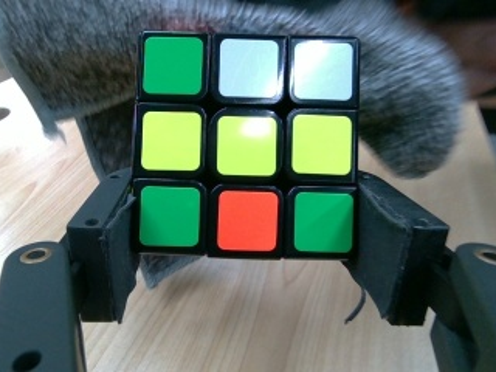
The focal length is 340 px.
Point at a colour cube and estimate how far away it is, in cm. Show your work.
Location: (244, 161)
Edges: (134, 142), (356, 148)
Apparent size = √((356 - 134)² + (148 - 142)²) = 222 px
Actual size ≈ 5.8 cm
Distance = focal length × actual size / apparent size = 340 × 5.8 / 222 = 8.9 cm
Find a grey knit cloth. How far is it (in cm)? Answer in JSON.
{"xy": [64, 39], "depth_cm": 11.2}
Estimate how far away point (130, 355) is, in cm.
16.7
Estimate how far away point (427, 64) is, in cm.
10.2
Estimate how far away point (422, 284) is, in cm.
7.1
